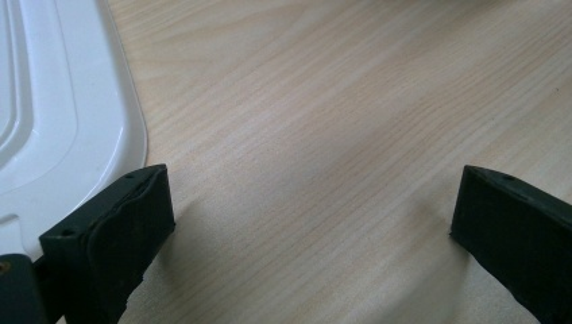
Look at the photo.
Checking: how far is the white lid at (61, 101) from my camera right now? Give it in mm. Digits only.
Answer:
118
Please compute the straight-line distance between the spot at (227, 138) and the white lid at (61, 101). Give it in mm. Digits only.
Answer:
70
Kindly provide the distance between the spot at (445, 31) and the spot at (470, 100). Give it in mm. Digits only.
Answer:
41
Need to know how much deeper the spot at (62, 15) is than the spot at (181, 269). Give it in mm. Digits only.
Answer:
41
